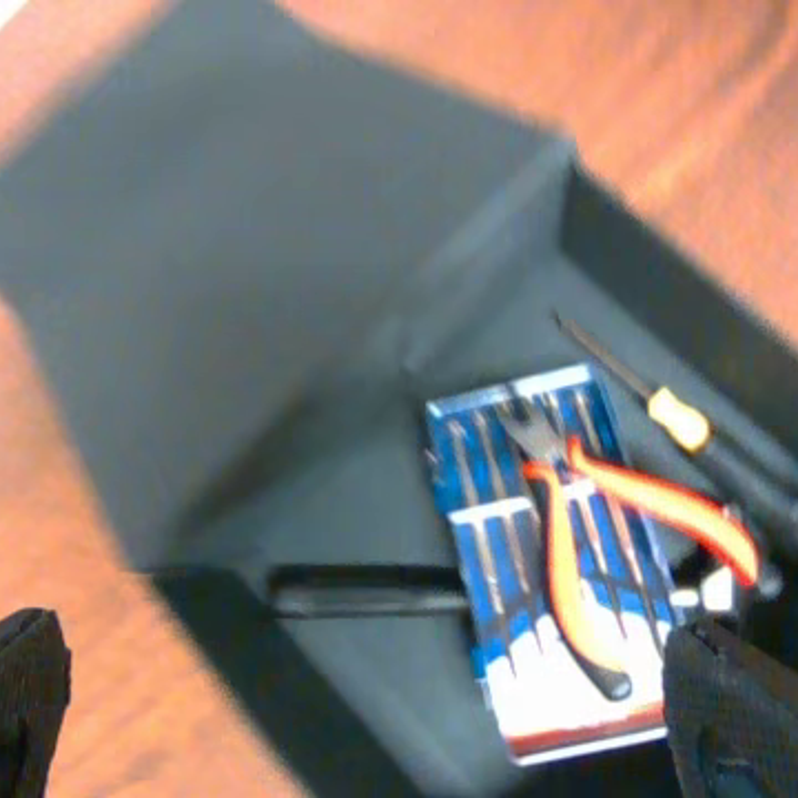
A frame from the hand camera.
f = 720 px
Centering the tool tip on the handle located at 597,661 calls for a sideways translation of 79 mm right.
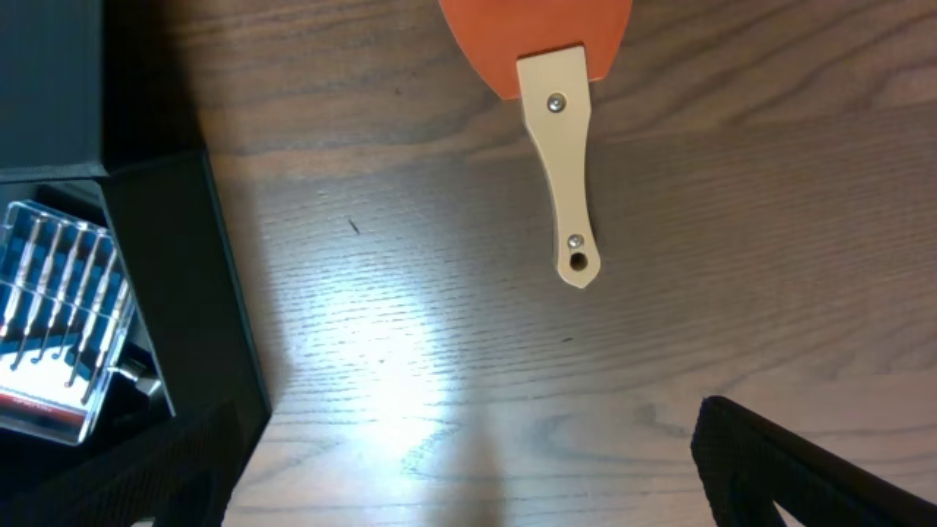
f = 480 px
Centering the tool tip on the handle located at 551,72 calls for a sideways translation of 41 mm right.
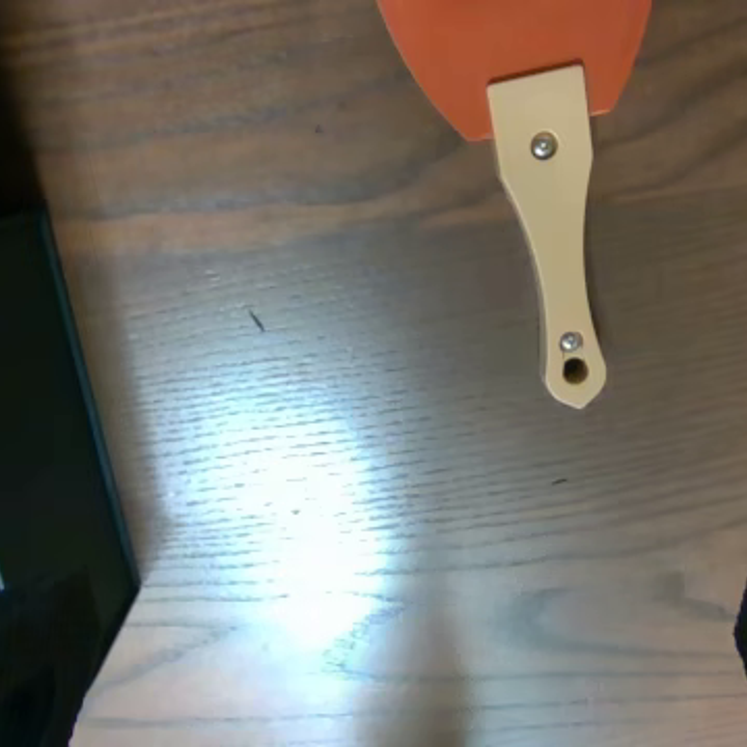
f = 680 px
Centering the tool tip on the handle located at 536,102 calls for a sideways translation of 41 mm right.
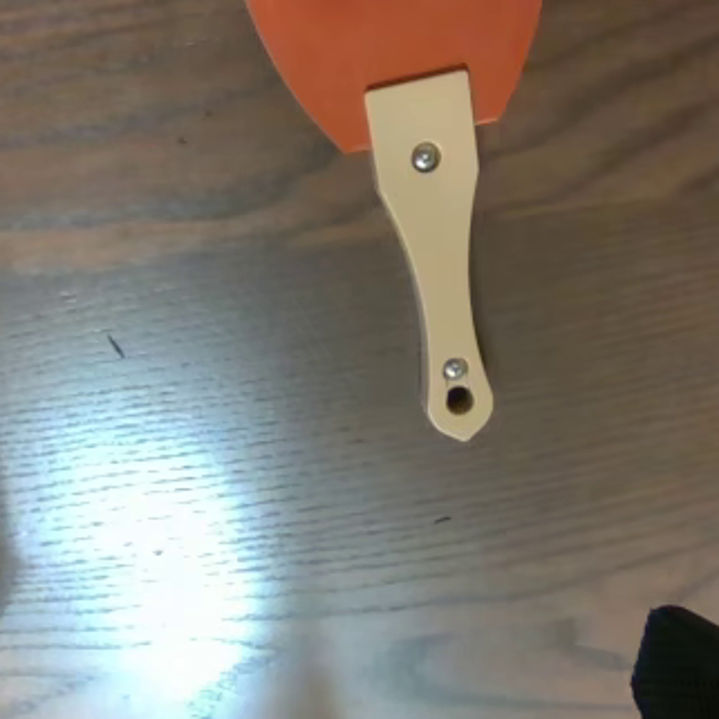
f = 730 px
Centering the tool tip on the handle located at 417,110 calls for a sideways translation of 41 mm right.
